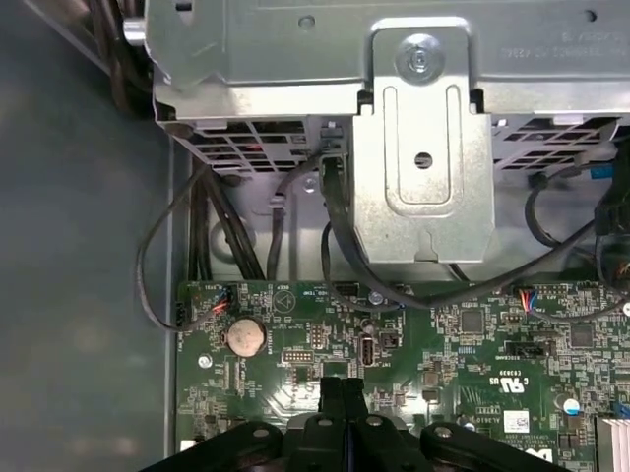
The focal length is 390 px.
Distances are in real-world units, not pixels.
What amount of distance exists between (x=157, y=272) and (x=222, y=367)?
63mm

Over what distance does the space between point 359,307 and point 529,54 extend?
0.444 feet

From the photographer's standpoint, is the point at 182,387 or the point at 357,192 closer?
the point at 357,192

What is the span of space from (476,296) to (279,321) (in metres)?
0.11

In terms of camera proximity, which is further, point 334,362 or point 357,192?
point 334,362

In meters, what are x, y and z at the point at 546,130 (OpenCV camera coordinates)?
(0.094, -0.044, 0.155)

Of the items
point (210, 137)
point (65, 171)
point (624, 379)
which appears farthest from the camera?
point (624, 379)

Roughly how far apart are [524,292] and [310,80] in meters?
0.15

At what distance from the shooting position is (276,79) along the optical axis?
0.459 feet

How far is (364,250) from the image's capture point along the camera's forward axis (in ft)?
0.44

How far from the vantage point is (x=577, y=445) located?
203mm

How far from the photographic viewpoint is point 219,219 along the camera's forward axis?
236 millimetres

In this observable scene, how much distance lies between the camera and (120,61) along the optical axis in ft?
0.46

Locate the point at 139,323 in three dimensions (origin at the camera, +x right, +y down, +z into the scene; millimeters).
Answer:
(-80, 38, 180)

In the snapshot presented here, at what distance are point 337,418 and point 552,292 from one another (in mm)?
158

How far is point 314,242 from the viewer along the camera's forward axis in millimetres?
231

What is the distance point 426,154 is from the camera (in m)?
0.14

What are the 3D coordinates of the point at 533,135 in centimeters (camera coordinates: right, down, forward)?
(9.2, -4.4, 16.1)

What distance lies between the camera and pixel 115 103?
15.7cm

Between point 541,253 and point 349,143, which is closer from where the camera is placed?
point 349,143

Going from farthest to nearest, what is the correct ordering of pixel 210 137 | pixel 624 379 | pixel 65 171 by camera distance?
pixel 624 379, pixel 210 137, pixel 65 171

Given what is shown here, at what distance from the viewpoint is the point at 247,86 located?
0.14m

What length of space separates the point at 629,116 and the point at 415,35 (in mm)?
84
